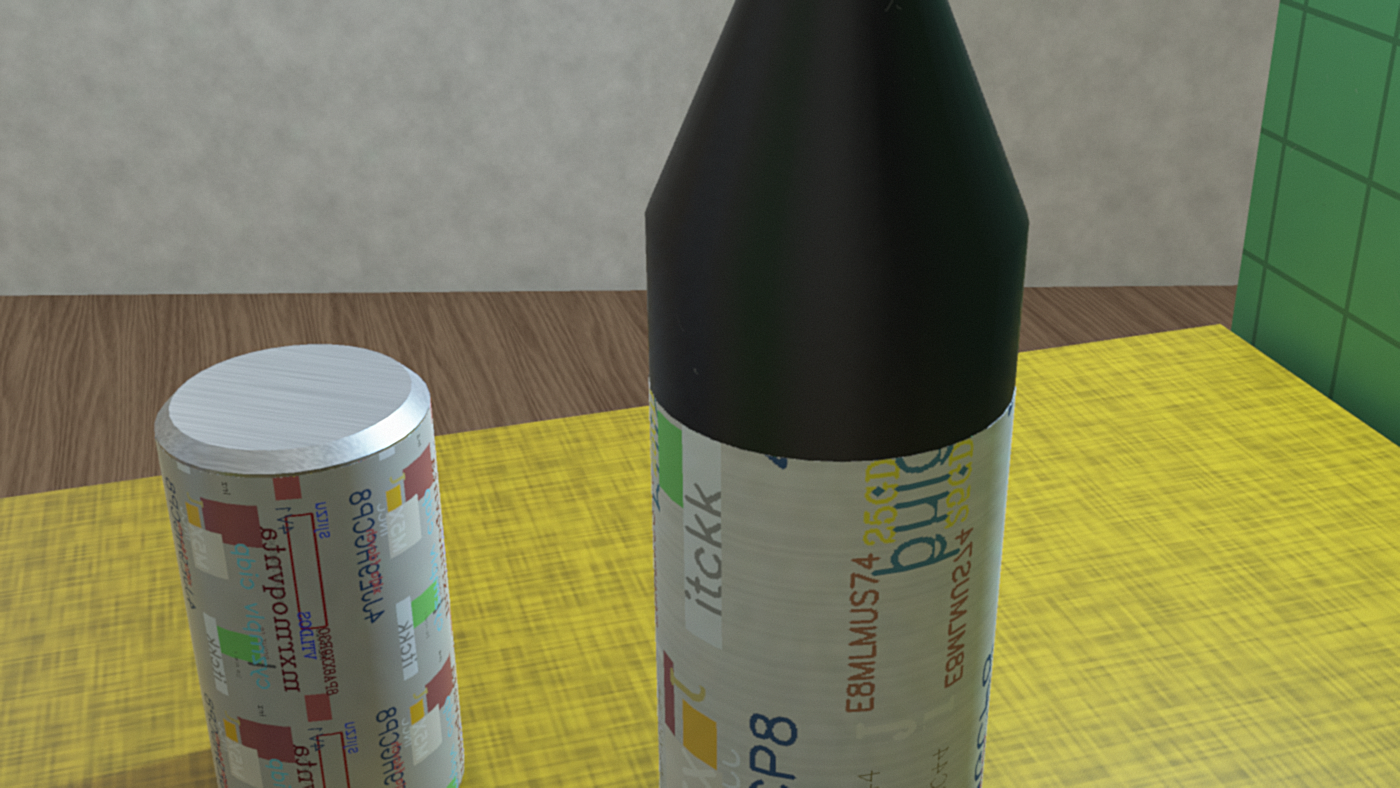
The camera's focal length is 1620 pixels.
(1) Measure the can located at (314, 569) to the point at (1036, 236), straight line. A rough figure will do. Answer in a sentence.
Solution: distance from the can located at (314, 569) to the point at (1036, 236) is roughly 8 ft
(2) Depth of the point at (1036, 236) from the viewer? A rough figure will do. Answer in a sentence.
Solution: The scene depth at the point at (1036, 236) is 9 ft.
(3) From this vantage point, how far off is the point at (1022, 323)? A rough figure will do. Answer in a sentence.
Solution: From the lens, the point at (1022, 323) is about 9 ft away.
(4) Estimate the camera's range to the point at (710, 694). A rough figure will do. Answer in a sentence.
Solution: Judging by eye, the point at (710, 694) is 1 ft from the camera.
